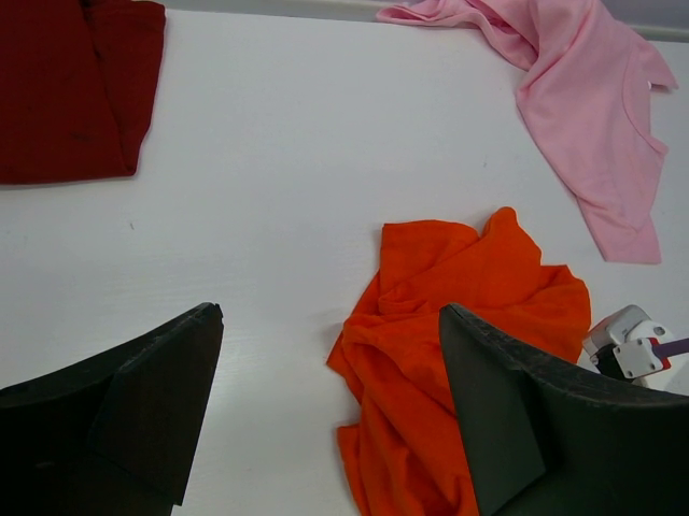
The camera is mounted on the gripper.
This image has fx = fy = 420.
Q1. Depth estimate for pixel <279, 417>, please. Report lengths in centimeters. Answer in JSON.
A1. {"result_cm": 34.8}

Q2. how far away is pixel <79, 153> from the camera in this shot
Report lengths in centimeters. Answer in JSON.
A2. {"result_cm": 35.9}

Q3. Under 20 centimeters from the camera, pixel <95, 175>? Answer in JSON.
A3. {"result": false}

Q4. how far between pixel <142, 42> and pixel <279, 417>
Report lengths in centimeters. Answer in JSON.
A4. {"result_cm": 37.9}

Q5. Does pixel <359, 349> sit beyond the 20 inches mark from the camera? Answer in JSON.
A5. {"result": false}

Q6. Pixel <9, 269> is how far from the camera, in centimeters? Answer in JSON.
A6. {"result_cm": 33.6}

